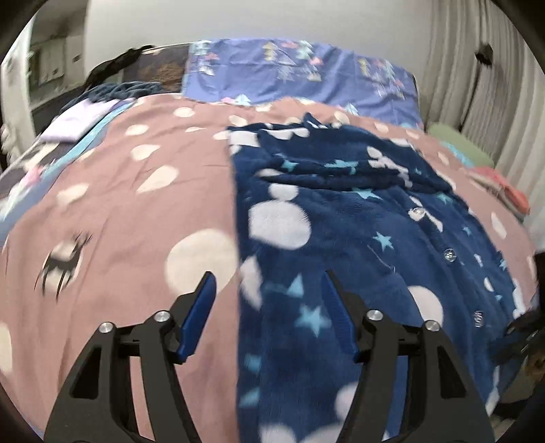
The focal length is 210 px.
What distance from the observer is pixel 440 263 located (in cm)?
16.3

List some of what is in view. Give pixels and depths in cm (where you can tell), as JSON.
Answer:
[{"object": "green cushion", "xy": [460, 143]}, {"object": "lilac cloth", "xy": [82, 116]}, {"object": "pink dotted bed cover", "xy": [129, 191], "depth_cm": 27.0}]

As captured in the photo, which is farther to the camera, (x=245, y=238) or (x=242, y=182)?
(x=242, y=182)

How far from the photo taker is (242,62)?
0.892 metres

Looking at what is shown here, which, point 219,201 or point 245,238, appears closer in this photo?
point 245,238

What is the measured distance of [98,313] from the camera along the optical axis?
13.3 cm

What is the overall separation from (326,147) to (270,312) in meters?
0.271

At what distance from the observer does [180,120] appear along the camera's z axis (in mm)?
549

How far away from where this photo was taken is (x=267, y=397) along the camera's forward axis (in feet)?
0.314

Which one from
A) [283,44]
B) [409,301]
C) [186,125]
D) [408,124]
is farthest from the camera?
[408,124]

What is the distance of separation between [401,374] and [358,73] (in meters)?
1.379

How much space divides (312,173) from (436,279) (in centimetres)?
19.8

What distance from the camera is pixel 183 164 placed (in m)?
0.315

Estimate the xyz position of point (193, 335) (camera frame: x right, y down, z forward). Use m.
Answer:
(-0.031, 0.048, 0.074)

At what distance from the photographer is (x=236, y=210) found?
215 millimetres

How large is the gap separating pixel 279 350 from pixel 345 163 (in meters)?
0.252

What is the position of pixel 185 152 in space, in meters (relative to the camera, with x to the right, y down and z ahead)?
(-0.152, -0.127, 0.351)

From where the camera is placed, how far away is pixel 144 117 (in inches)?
20.28
